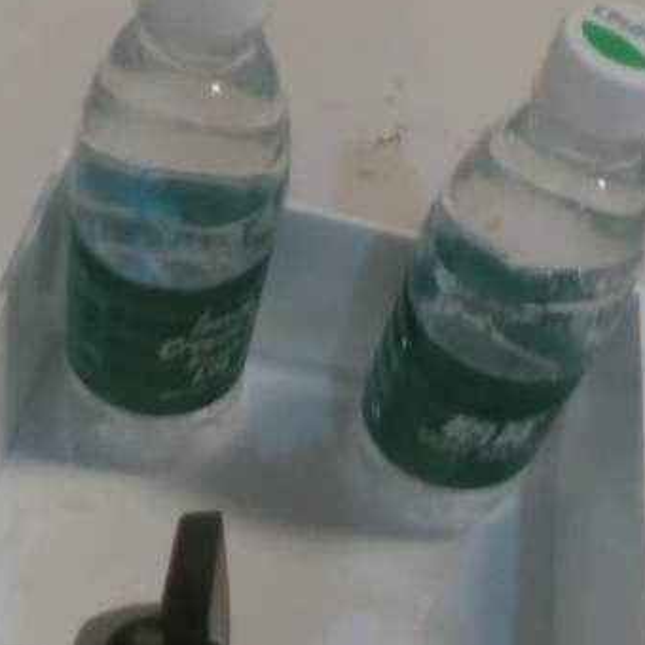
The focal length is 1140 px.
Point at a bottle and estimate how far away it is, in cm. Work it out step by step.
Position in the image: (524, 266)
Endpoints: (424, 229), (626, 305)
Apparent size = √((626 − 424)² + (305 − 229)²) = 216 px
Real size ≈ 5.7 cm
Depth = focal length × real size ÷ apparent size = 1140 × 5.7 ÷ 216 = 30.1 cm
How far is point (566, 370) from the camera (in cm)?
31.7
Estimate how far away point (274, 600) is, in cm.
36.4
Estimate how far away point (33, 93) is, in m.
0.494
